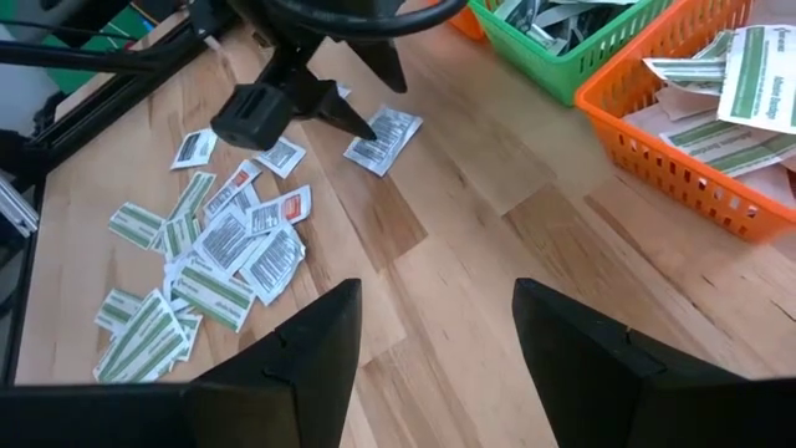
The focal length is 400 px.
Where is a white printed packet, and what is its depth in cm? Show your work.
Pixel: (396, 125)
Edges: (362, 166), (401, 112)
Size in pixels = sqrt((401 - 362)**2 + (166 - 112)**2) = 67 px
Physical size ~ 5.5 cm
Distance from the camera = focal length * physical size / size in pixels = 400 * 5.5 / 67 = 32.8 cm
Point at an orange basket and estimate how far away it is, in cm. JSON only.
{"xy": [617, 92], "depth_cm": 21.6}
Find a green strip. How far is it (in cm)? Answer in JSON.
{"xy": [750, 79], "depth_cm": 17.8}
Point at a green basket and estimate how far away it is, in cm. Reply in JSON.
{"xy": [560, 72], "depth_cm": 22.8}
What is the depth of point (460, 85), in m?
0.320
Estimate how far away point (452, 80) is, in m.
0.327
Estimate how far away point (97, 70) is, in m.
0.502
